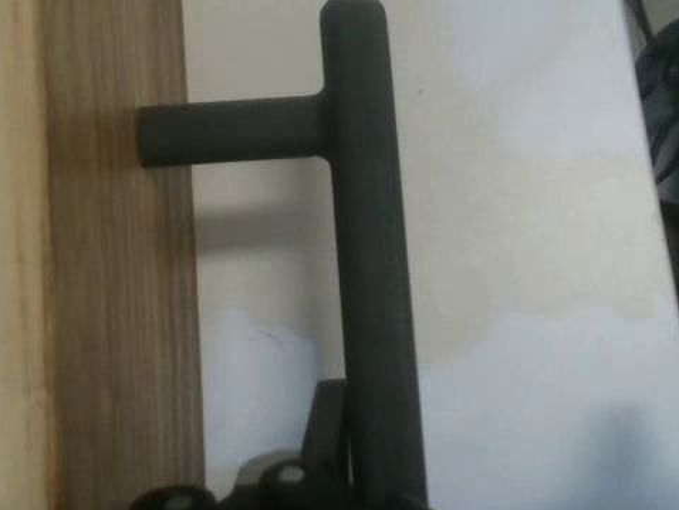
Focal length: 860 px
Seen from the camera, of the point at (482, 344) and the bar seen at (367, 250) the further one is the point at (482, 344).
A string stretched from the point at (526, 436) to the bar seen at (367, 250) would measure 104 mm.
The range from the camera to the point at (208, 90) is 260 mm.
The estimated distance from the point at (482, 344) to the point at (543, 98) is 76 mm.
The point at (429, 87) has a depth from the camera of 256 mm.
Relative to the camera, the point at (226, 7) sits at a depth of 263 mm.
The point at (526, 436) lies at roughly 239 mm from the camera.
